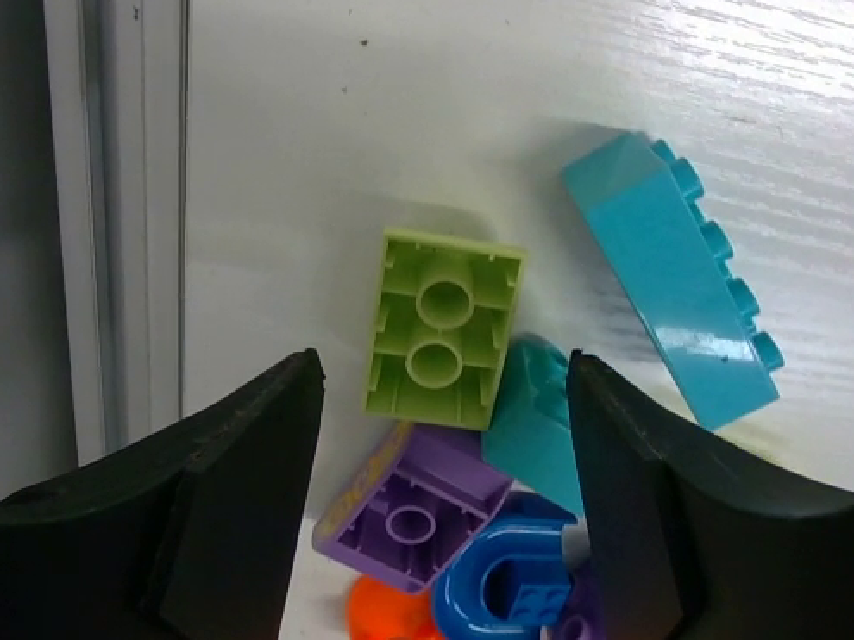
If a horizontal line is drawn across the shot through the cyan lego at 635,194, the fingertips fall below it.
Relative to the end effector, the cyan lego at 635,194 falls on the right.
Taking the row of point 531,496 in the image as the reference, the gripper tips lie above it.
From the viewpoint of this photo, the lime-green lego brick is 155 millimeters away.
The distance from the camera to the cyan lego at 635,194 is 132 millimeters.
